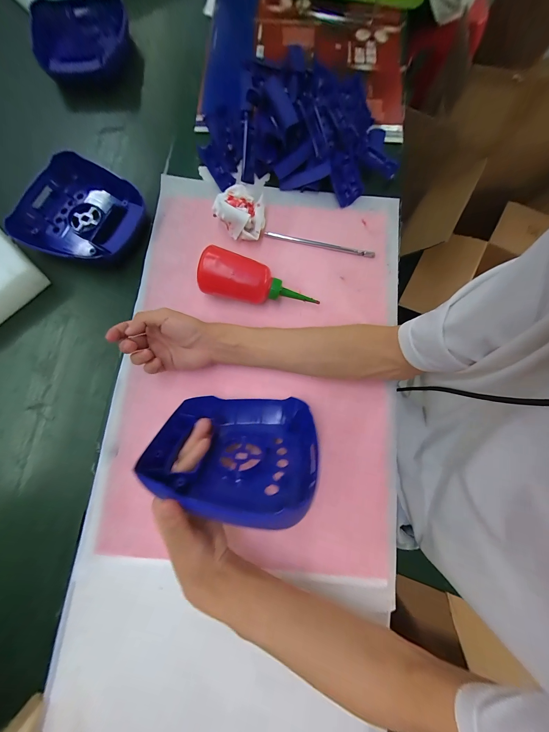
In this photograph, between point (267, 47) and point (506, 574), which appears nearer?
point (506, 574)

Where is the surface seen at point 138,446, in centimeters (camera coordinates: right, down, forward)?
(-19.1, 11.2, 35.9)

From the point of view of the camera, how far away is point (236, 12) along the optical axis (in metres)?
0.469

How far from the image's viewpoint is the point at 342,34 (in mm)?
497

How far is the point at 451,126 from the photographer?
788 mm

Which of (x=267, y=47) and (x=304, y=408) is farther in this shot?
(x=267, y=47)

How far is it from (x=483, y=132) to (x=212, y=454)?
127.3 cm

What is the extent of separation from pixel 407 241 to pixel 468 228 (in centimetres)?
24.8

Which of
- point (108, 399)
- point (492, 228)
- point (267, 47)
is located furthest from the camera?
point (492, 228)

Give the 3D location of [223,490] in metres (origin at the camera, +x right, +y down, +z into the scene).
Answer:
(-0.050, 0.122, 0.251)

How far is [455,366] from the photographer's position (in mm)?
274

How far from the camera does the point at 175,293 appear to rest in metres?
0.398

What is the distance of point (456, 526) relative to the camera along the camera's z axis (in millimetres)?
310

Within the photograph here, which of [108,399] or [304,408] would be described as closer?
[304,408]

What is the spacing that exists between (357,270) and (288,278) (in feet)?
0.373

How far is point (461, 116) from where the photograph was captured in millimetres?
766

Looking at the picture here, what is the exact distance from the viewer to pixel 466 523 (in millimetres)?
298

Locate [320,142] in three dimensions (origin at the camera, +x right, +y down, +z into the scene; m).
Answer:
(0.073, -0.359, 0.412)

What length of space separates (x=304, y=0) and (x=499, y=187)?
0.945 meters

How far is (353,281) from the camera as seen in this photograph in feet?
1.338

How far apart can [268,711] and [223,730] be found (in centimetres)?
5.8

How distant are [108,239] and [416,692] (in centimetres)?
62.8

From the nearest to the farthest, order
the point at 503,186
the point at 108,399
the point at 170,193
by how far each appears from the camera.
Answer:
1. the point at 108,399
2. the point at 170,193
3. the point at 503,186
